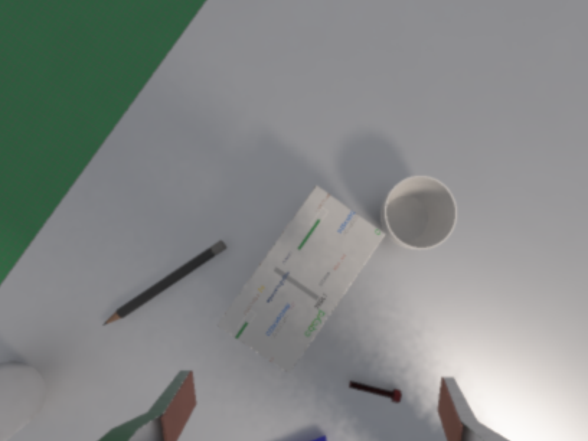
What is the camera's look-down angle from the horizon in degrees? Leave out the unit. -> 84
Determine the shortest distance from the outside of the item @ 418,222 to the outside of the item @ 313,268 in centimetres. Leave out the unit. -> 0.6
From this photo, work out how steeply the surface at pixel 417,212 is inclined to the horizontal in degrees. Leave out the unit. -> 1
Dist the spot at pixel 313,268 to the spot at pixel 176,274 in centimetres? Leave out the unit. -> 11.3
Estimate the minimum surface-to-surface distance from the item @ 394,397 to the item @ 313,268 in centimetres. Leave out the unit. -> 5.0
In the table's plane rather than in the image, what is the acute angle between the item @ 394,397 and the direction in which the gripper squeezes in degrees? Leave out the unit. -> 15
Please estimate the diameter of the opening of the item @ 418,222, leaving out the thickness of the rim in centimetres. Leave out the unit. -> 4.9
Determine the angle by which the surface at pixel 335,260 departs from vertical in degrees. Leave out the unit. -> 90
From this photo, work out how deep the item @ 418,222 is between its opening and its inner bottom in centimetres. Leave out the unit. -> 4.0
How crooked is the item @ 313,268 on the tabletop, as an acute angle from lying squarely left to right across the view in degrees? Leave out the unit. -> 55
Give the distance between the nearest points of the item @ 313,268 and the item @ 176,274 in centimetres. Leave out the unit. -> 3.2
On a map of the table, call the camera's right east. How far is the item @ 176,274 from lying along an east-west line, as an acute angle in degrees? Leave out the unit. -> 34
